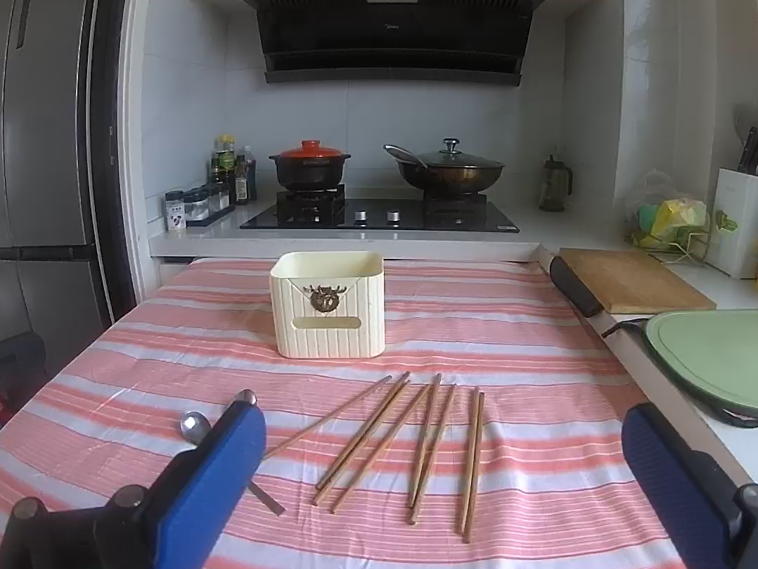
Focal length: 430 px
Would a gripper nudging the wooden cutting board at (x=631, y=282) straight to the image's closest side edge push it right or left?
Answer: right
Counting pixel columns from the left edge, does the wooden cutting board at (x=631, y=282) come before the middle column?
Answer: no
